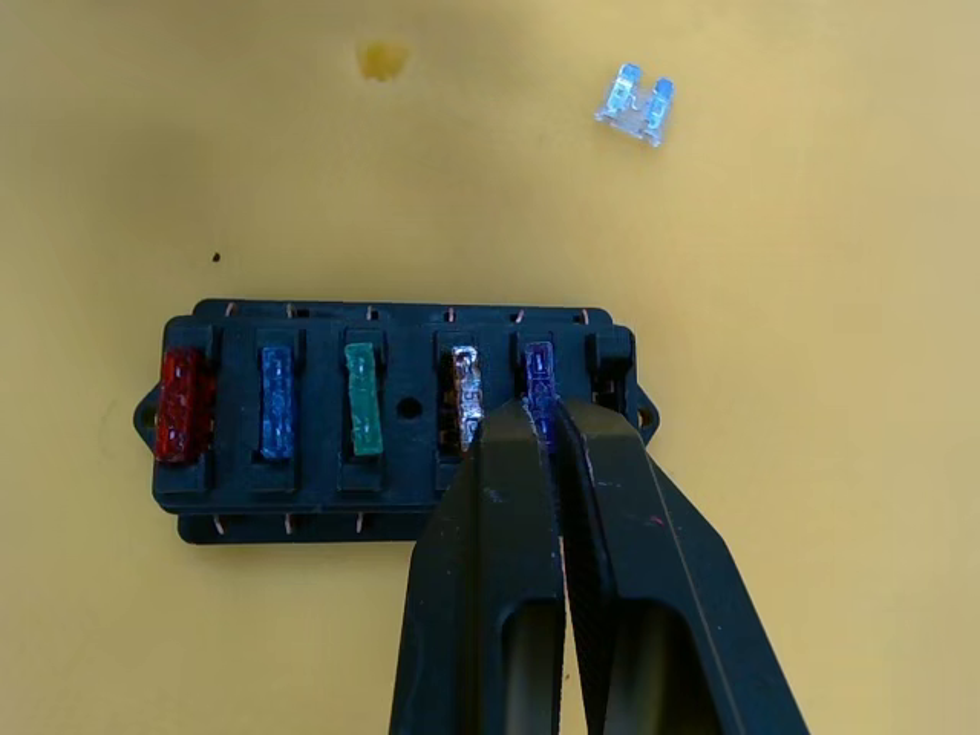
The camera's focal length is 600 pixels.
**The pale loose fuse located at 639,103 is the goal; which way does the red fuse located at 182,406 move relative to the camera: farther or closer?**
farther

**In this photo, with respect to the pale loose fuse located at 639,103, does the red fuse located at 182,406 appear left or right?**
left

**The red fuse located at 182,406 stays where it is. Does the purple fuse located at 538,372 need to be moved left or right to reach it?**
left

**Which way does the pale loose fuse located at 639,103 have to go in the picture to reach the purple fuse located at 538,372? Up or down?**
down

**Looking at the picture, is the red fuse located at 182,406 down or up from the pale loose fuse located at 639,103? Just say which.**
down

